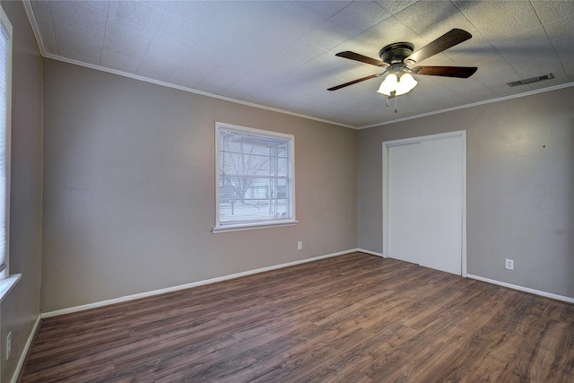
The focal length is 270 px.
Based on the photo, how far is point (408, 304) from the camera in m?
3.04

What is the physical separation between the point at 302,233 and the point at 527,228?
9.96 feet

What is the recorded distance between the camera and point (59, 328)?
2.44m

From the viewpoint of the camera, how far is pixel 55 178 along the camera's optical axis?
265cm

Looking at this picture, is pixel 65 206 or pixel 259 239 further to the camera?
pixel 259 239

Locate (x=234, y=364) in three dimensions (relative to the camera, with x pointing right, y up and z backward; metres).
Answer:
(-0.39, -1.28, -2.01)

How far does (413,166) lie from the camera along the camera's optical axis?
4.71 m

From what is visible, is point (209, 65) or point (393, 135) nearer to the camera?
point (209, 65)

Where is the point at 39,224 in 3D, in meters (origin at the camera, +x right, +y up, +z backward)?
(-2.27, -0.30, -2.49)

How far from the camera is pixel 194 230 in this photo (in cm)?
349

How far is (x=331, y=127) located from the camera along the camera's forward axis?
5059 millimetres

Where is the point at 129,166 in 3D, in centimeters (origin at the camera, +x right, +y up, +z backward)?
(-177, 28, -304)

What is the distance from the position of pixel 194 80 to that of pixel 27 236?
2167mm

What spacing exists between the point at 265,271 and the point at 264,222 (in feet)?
2.45

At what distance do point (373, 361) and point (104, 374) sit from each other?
1.92m

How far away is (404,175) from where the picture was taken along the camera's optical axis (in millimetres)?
4852

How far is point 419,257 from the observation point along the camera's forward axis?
462cm

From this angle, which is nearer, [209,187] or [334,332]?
[334,332]

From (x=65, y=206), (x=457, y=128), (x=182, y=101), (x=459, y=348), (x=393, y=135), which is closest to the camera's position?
(x=459, y=348)

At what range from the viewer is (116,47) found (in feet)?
8.09

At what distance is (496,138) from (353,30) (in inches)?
112

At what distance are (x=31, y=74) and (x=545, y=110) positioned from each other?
534 centimetres

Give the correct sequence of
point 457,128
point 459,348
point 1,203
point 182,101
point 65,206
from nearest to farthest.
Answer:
point 1,203 < point 459,348 < point 65,206 < point 182,101 < point 457,128
